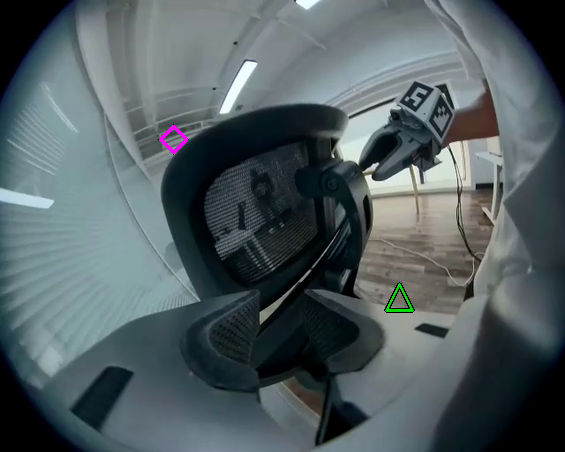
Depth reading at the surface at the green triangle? 82 cm
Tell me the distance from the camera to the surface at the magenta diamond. 204 cm
